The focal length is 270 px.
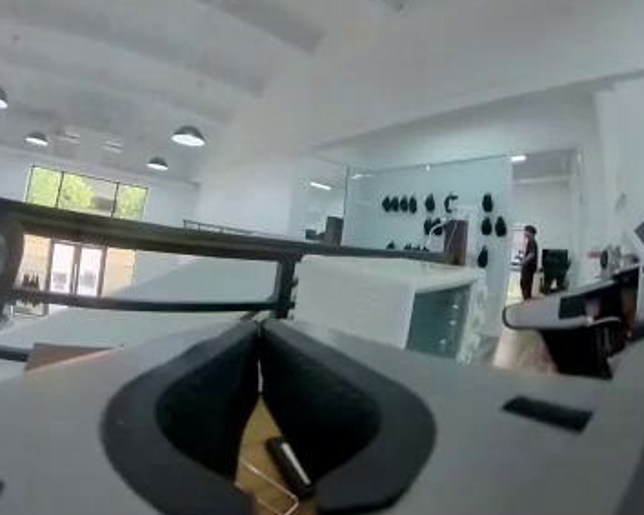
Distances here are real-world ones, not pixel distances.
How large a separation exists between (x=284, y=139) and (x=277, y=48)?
135.4cm

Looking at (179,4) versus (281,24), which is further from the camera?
(281,24)

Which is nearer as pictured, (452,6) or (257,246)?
(257,246)

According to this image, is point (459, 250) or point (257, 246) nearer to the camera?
point (257, 246)

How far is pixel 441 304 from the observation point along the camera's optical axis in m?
0.730

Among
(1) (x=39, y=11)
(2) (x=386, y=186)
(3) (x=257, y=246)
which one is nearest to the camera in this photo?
(3) (x=257, y=246)

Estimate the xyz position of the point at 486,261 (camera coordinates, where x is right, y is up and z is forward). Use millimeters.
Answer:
(2260, -129, 3731)

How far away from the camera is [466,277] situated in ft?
2.058

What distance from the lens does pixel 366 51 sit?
2.611 metres

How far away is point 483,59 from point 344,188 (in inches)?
127.10

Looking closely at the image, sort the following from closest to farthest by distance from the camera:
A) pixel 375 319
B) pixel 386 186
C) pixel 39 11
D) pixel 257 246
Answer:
1. pixel 375 319
2. pixel 257 246
3. pixel 39 11
4. pixel 386 186

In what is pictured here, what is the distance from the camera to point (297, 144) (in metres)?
3.480

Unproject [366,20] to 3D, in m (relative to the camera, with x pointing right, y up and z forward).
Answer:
(0.699, 2.759, 2.569)

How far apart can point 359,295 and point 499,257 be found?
388.9 cm

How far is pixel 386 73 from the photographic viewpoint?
8.109 feet

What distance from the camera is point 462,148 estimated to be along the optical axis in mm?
3756

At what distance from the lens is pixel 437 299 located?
0.738m

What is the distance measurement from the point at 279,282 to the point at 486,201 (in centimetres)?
375.1

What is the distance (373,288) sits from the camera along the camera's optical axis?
477 mm

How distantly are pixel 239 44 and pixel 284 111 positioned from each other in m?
1.215

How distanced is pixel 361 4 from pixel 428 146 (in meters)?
2.376

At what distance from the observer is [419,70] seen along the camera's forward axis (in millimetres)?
2211

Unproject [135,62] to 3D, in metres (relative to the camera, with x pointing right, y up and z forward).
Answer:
(-2.757, 2.880, 2.797)
